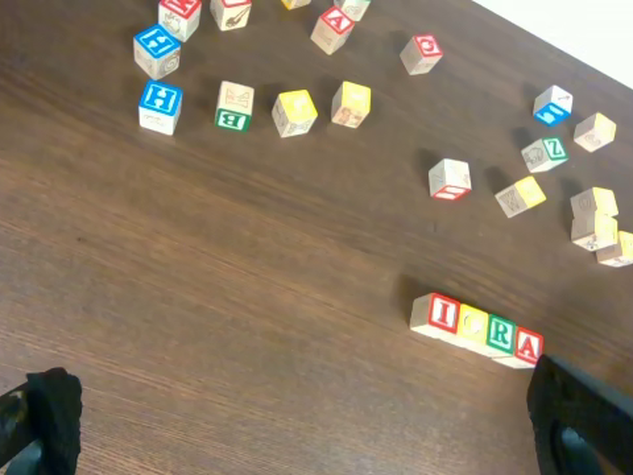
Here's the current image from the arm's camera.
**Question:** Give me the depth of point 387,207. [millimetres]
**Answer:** 437 mm.

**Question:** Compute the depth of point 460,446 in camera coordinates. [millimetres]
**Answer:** 381 mm.

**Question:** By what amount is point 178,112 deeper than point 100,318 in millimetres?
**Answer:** 59 mm.

